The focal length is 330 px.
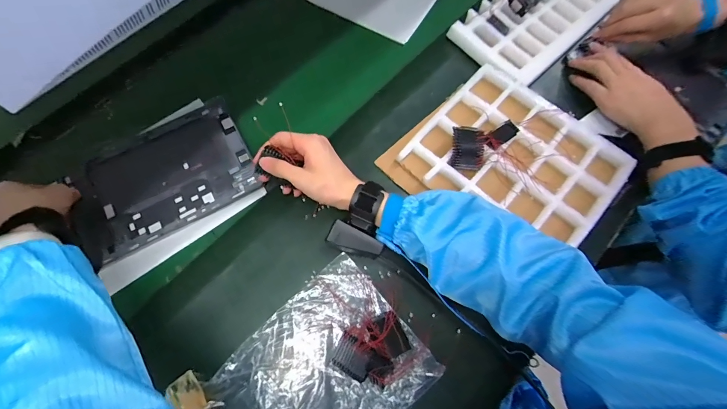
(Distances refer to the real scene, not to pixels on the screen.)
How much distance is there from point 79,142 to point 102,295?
0.291 m

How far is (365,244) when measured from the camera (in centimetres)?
40.2

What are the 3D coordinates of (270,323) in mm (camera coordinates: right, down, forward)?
(-114, 146, 405)

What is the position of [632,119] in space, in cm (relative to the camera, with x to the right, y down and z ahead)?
(41.9, -13.3, 51.1)

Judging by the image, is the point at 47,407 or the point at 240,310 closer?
the point at 47,407

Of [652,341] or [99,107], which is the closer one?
[652,341]

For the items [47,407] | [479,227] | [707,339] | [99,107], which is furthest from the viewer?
[99,107]

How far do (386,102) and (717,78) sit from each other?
1.618 ft

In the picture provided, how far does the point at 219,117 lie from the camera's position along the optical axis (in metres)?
0.503

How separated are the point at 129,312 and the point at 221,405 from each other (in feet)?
0.520

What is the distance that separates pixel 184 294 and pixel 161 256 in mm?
60

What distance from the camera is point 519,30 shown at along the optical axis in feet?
1.726

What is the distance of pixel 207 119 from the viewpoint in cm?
50.4

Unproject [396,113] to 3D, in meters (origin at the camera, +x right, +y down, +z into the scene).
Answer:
(0.053, -0.145, 0.521)

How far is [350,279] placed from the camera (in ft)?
1.388

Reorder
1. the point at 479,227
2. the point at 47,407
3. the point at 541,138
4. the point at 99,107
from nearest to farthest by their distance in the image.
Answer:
the point at 47,407 < the point at 479,227 < the point at 541,138 < the point at 99,107

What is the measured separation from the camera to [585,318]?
1.020ft

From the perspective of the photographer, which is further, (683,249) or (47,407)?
(683,249)

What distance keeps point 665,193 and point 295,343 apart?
50.9cm

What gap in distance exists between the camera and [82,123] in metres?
0.491

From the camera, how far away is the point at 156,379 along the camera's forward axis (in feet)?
1.243

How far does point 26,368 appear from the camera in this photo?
241 millimetres

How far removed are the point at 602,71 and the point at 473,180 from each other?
0.886 ft
